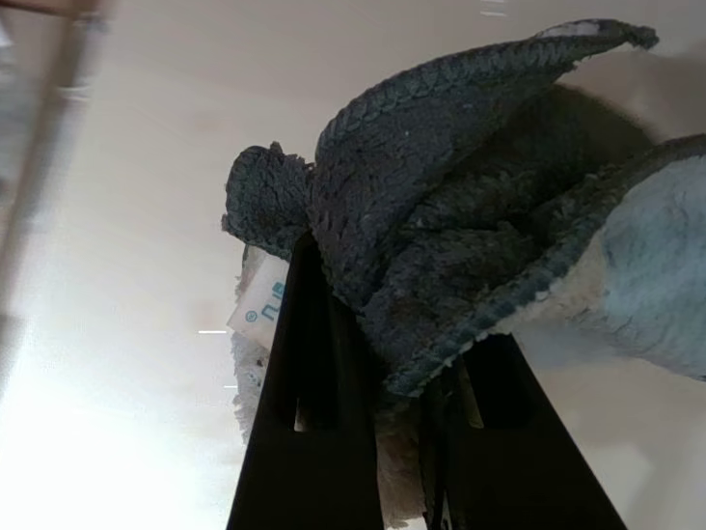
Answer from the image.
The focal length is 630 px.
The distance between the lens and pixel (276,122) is 31.5 cm.
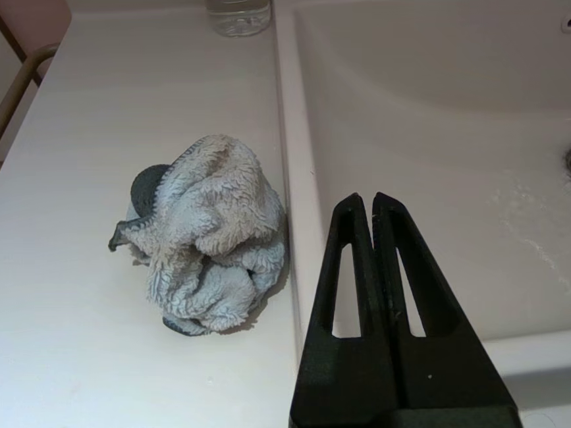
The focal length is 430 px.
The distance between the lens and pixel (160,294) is 21.9 cm.
